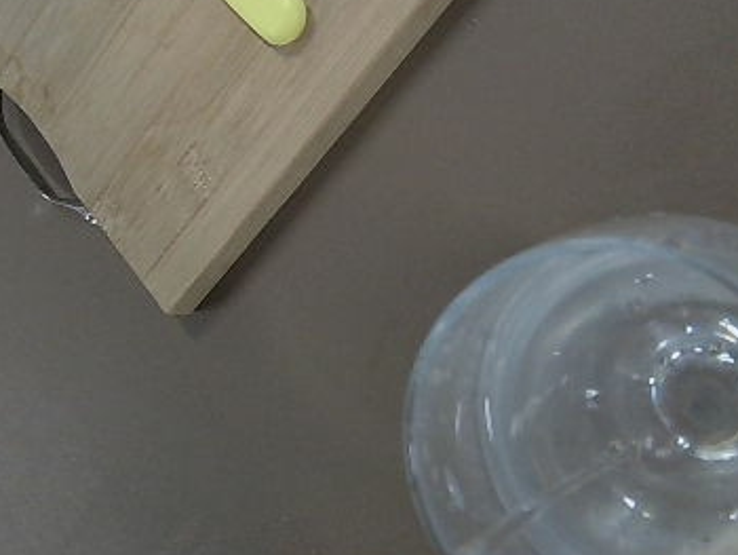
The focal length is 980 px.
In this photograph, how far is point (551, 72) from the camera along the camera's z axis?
0.352 metres

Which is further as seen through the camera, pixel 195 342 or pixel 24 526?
pixel 24 526

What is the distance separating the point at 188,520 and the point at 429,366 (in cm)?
28.9

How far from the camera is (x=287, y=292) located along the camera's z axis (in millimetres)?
401

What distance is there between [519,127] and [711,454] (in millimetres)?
203

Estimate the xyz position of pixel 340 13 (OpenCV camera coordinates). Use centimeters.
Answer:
(-1.1, -10.0, 37.3)

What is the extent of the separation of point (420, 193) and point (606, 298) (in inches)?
8.53

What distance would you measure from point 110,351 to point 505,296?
0.320 m

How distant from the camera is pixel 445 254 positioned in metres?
0.369

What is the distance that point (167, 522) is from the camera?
1.401ft

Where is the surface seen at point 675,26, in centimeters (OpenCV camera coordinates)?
(10.1, -8.3, 33.3)

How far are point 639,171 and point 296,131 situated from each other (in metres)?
0.129

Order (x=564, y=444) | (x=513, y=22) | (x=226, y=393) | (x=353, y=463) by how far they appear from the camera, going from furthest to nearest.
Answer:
(x=226, y=393)
(x=353, y=463)
(x=513, y=22)
(x=564, y=444)

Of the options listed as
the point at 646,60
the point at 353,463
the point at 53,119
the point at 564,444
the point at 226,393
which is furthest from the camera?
the point at 53,119

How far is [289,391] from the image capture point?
0.399m

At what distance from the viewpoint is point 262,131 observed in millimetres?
388

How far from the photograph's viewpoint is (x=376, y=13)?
366 mm

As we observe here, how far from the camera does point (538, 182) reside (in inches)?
13.91

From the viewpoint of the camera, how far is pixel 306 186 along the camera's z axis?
398mm

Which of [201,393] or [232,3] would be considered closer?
[232,3]

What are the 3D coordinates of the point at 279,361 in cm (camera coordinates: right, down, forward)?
(-3.7, 3.5, 40.2)

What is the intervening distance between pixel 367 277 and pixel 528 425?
8.70 inches

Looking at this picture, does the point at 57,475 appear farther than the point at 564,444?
Yes
